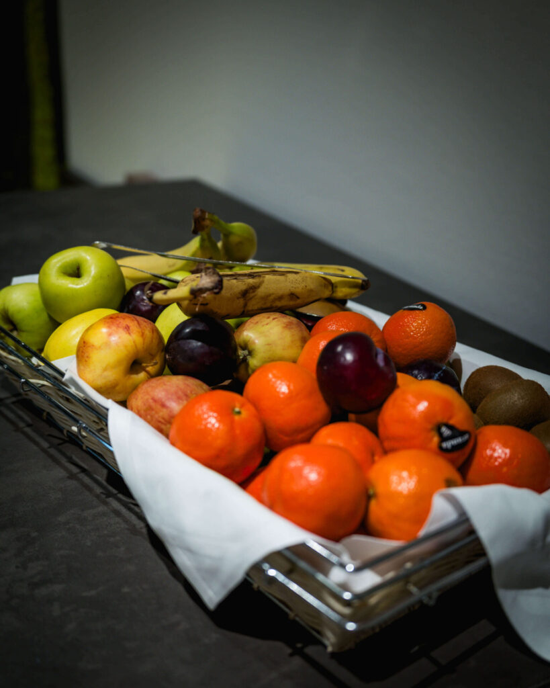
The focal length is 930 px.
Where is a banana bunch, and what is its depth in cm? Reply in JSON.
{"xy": [254, 290], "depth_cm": 78.9}
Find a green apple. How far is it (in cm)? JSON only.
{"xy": [80, 282], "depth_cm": 81.6}
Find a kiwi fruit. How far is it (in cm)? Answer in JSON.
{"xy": [486, 382], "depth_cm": 76.2}
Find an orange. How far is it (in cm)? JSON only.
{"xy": [316, 489], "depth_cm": 58.1}
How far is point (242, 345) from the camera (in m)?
0.763
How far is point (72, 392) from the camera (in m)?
0.708
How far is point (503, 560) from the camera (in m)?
0.592
